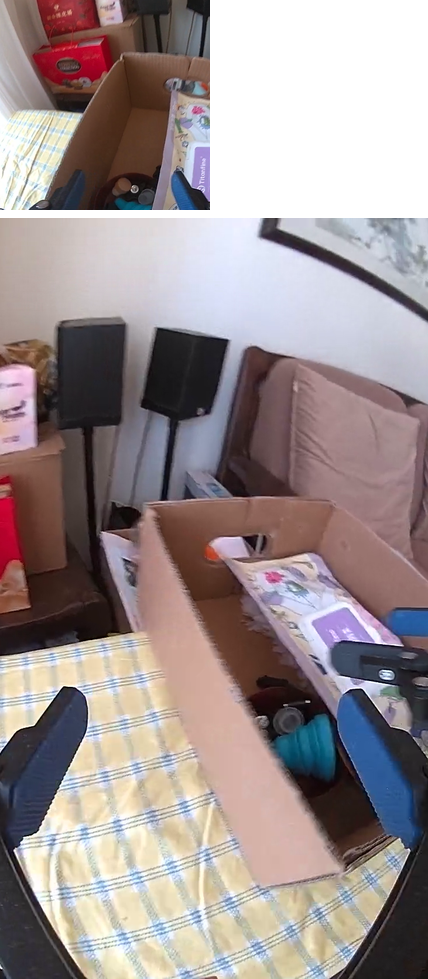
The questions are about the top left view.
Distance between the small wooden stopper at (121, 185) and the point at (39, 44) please Approx. 703 mm
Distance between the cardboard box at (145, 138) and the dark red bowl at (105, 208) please Approx. 158 mm
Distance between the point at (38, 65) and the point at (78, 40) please Approx. 210 mm
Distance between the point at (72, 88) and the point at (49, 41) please Approx. 245 mm
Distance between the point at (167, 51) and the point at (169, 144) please Approx. 840 mm
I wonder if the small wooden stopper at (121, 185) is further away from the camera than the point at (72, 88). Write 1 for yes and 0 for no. 0
